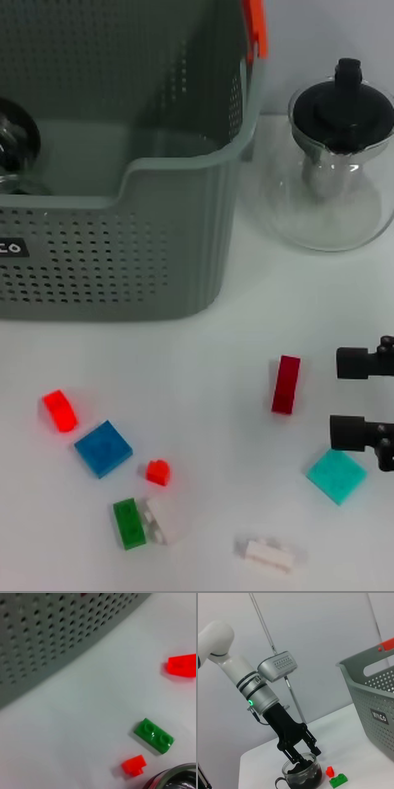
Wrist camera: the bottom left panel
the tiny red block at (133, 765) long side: 21 mm
